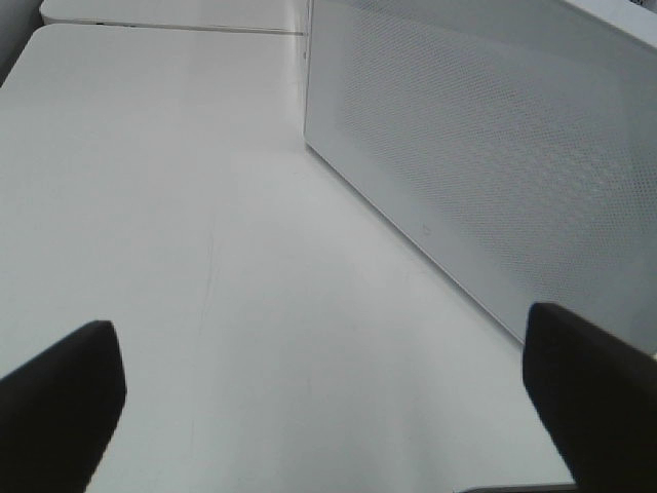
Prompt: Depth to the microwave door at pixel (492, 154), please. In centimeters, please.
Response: Roughly 33.4 centimeters.

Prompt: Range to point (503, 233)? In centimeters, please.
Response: The depth is 35.7 centimeters.

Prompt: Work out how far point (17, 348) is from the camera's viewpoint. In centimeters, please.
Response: I'd say 37.2 centimeters.

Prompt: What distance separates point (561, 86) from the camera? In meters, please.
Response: About 0.275 meters.

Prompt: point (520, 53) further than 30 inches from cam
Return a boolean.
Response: False

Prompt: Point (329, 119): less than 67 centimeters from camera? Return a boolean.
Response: True

